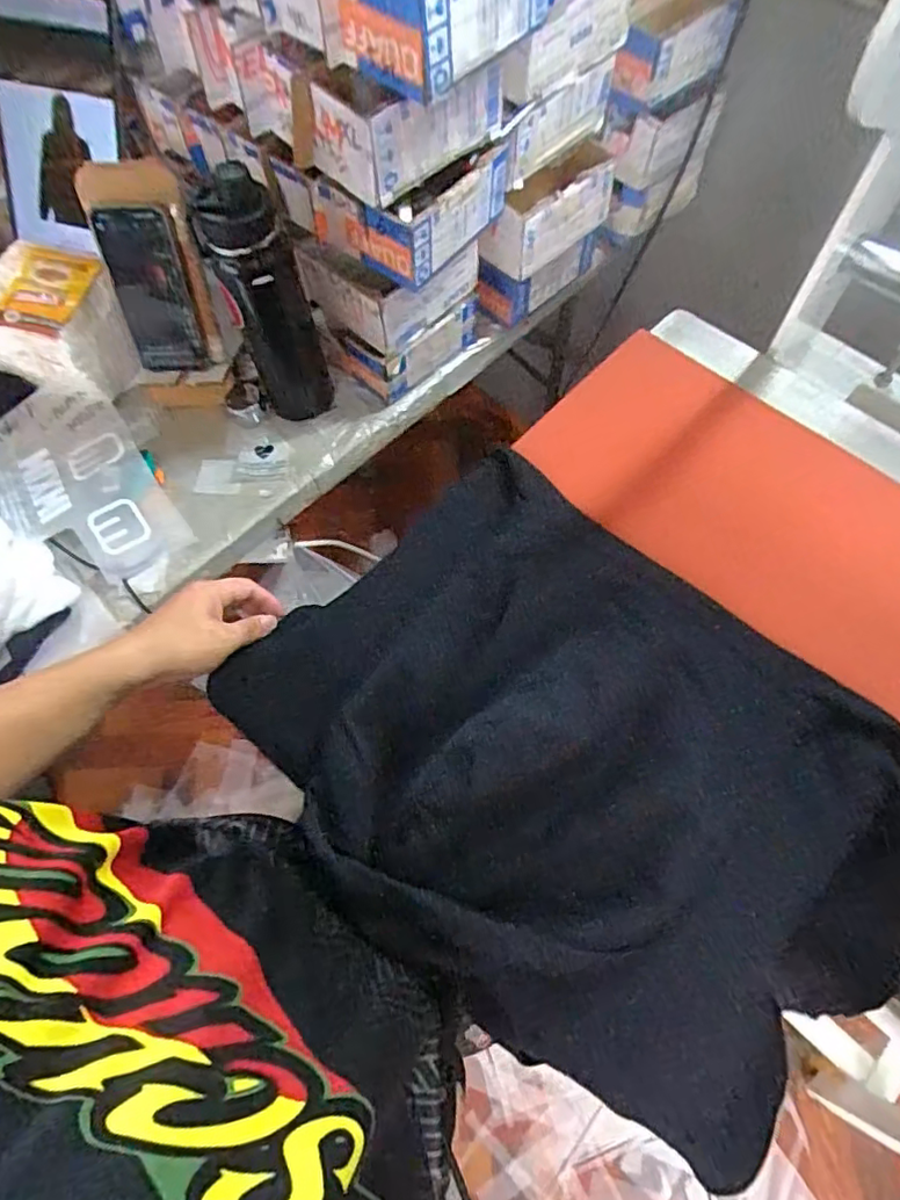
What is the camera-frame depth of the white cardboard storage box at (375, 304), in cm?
74.5
